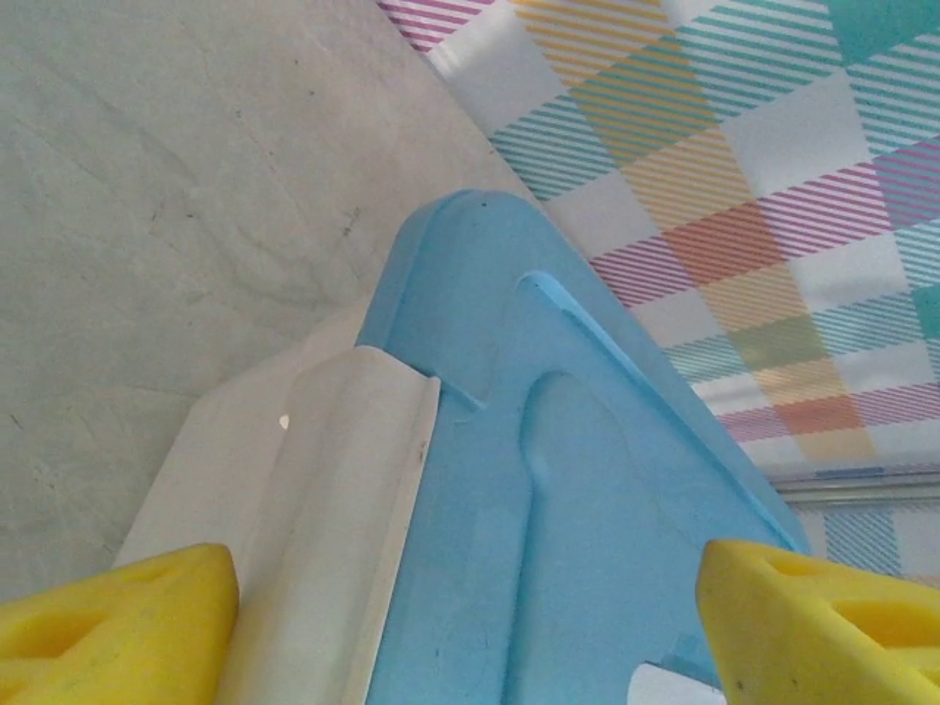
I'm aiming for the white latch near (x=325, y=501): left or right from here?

left

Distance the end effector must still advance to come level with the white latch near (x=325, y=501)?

0.8 cm

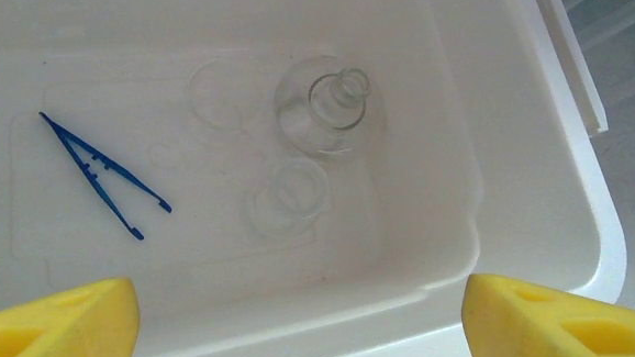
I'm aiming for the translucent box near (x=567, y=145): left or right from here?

right

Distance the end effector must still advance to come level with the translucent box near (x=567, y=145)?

9.5 cm

